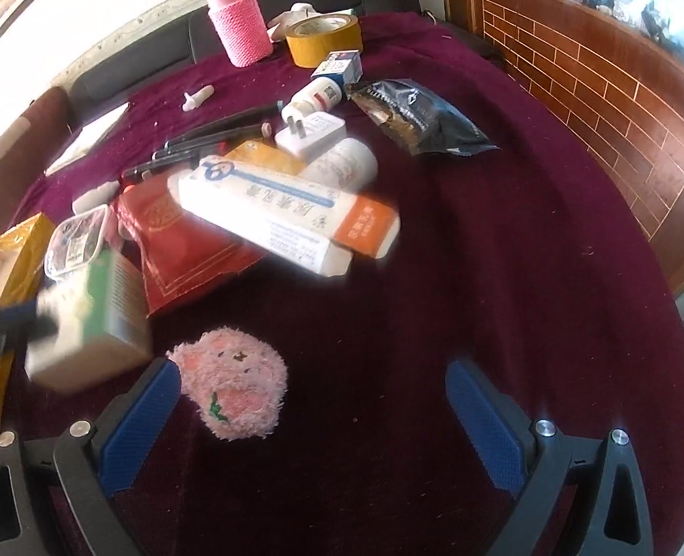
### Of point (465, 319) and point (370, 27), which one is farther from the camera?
point (370, 27)

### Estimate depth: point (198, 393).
12.2 cm

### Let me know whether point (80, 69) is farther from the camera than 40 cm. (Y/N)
Y

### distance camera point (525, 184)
18.4 cm

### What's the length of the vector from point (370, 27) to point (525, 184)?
43.6 cm

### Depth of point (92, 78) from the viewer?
97.9 cm

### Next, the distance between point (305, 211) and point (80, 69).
203.3 cm

